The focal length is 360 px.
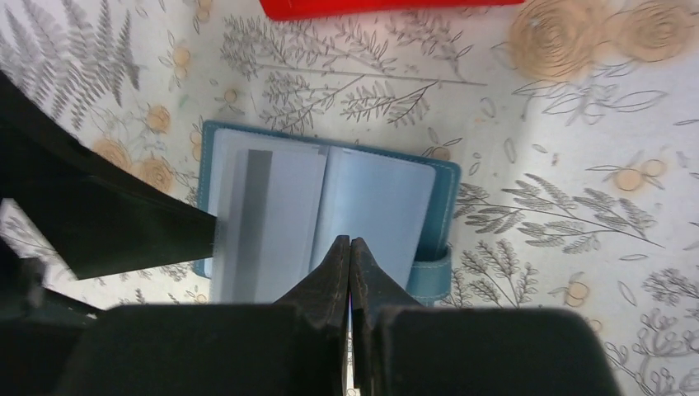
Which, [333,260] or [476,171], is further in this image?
[476,171]

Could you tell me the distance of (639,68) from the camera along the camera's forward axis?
16.2 centimetres

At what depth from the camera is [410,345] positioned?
0.03m

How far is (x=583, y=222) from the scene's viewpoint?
0.581 ft

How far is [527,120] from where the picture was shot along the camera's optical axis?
0.18 metres

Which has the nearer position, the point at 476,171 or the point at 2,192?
the point at 2,192

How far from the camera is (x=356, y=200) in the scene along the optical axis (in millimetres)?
193

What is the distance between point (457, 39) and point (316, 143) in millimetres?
92

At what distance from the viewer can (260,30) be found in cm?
20.8

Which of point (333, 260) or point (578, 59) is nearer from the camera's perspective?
point (333, 260)

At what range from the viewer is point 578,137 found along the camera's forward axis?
172mm

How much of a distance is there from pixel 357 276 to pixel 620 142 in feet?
0.50

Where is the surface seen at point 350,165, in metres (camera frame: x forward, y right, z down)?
(0.193, -0.001, -0.020)

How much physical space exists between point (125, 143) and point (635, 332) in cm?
32.7

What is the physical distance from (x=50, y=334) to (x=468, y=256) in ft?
0.58

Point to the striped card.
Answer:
[256, 223]

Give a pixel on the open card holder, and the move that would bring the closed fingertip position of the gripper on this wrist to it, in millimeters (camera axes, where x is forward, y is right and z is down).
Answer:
[380,207], offset (39, 15, -15)

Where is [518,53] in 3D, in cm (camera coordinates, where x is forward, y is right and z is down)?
(17.4, 8.1, -7.3)

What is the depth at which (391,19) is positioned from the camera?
188mm
